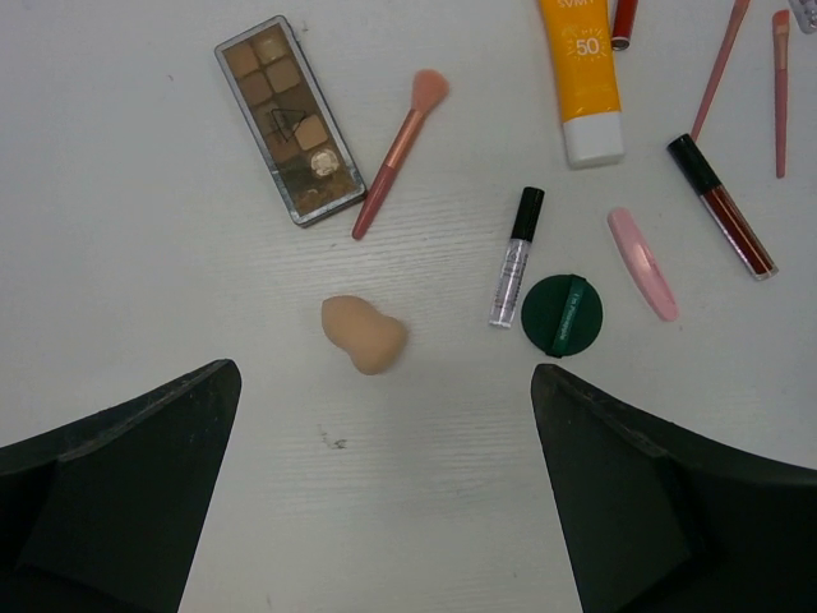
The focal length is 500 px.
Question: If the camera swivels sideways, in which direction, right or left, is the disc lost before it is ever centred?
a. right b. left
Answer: b

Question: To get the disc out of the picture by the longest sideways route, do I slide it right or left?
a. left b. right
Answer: a

